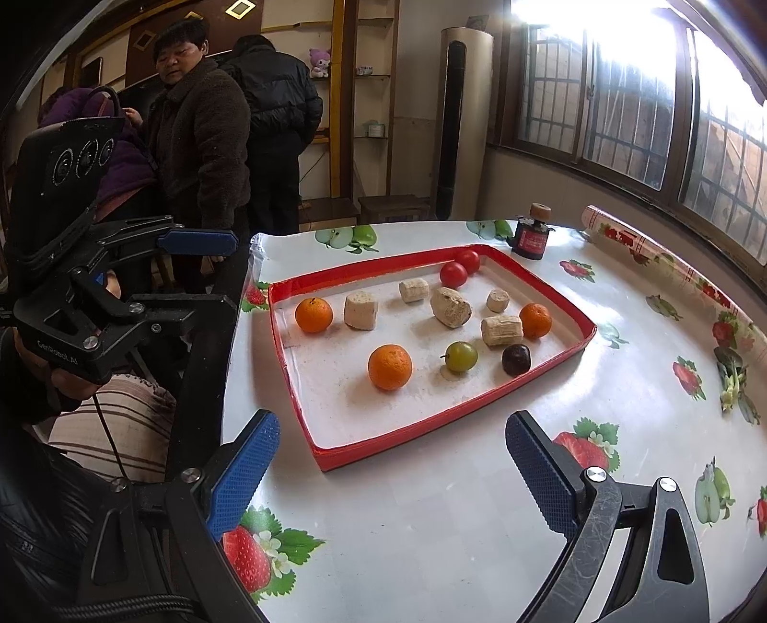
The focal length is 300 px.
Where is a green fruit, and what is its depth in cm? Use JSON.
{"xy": [461, 355], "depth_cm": 23.6}
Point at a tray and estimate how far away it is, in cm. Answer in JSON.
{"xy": [350, 420], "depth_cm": 21.0}
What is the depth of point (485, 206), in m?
2.060
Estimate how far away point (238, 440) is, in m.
0.085
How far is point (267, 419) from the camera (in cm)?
10.1
